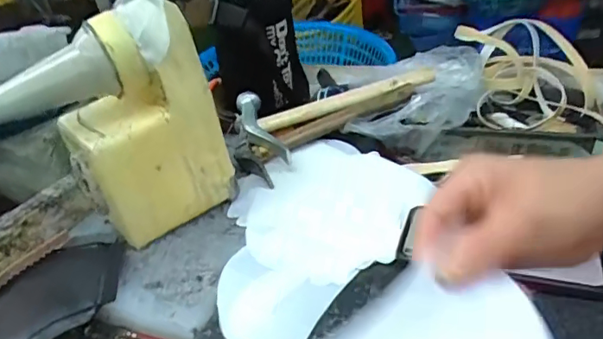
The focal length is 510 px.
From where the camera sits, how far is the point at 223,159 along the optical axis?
51.0 centimetres

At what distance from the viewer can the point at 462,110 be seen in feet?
1.876

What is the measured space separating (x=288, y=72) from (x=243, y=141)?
0.142 meters

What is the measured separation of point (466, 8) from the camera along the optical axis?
2128 mm

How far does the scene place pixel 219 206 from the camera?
534 mm

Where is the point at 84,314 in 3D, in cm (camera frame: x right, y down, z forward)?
(-17.8, 11.9, 42.3)

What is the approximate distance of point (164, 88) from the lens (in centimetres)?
46.0

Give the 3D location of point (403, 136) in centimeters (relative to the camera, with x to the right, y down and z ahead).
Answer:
(11.0, -3.6, 54.6)

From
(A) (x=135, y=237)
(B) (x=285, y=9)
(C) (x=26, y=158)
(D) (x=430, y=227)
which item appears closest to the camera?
(D) (x=430, y=227)

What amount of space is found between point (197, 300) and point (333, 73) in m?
0.393

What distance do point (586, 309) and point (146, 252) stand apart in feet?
1.236

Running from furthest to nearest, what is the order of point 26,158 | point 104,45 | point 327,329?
1. point 26,158
2. point 104,45
3. point 327,329

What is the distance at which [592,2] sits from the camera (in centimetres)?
222.3

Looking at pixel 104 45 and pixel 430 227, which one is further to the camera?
pixel 104 45

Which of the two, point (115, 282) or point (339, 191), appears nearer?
point (115, 282)

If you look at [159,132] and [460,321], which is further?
[159,132]

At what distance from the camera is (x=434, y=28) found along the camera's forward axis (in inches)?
84.19

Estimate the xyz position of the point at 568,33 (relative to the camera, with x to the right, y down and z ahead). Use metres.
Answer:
(1.060, -0.541, 1.992)

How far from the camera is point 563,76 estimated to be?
575 mm

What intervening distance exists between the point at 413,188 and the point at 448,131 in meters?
0.080

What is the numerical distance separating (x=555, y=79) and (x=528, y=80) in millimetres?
29

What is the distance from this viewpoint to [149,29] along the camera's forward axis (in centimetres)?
44.6

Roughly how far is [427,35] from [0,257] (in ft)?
6.509
